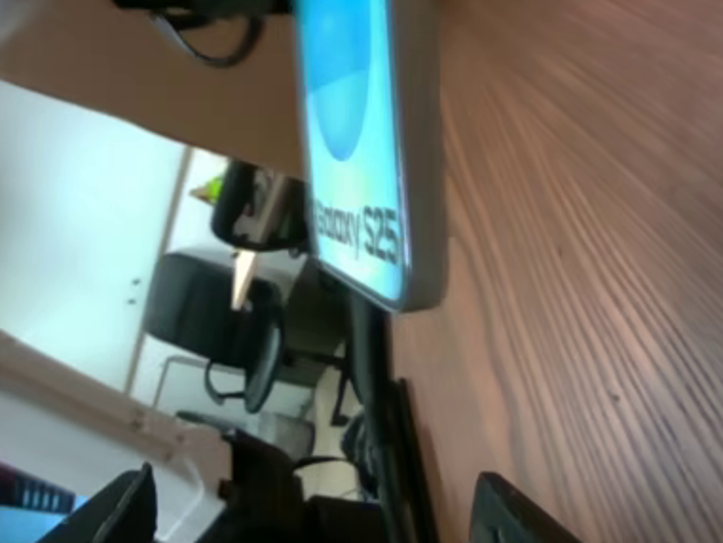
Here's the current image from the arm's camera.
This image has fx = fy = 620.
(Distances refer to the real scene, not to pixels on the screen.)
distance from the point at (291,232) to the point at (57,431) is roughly 168 centimetres
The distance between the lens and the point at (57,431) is 33 centimetres.
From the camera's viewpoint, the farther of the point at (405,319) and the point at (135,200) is the point at (135,200).
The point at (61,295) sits 312 centimetres from the camera.
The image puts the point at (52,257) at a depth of 303 centimetres.
